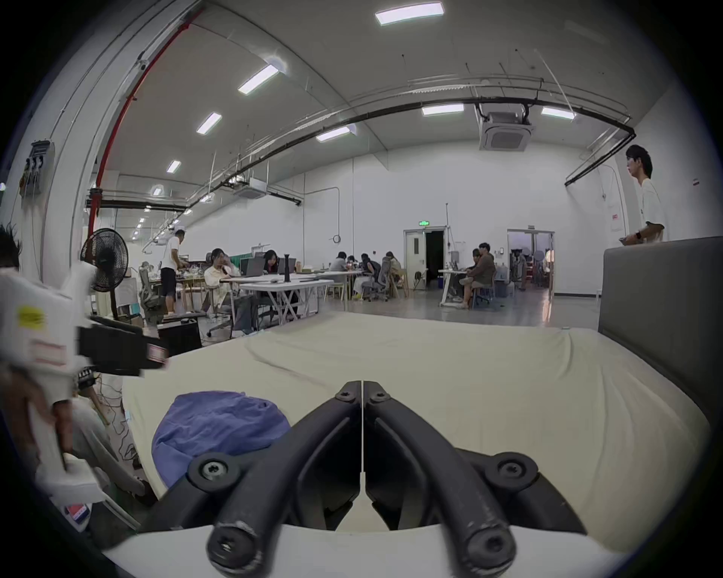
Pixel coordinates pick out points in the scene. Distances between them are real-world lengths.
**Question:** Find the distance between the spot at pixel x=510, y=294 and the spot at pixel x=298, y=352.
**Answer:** 611.9 cm.

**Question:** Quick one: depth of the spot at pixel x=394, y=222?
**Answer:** 717.4 cm.

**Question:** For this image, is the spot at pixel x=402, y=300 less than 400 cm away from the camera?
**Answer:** Nope.

